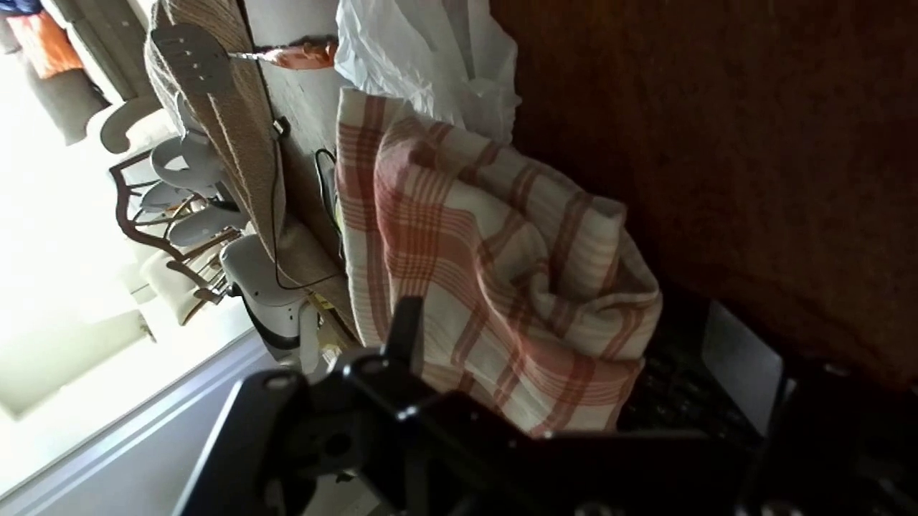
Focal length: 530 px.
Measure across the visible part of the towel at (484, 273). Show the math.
Actual size ≈ 17.0 cm
Edges: (341, 204), (643, 350)
Size in pixels = √((643 − 341)² + (350 − 204)²) = 335 px
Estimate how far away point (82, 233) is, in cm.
454.5
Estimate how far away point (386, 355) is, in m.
0.123
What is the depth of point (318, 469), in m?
0.114
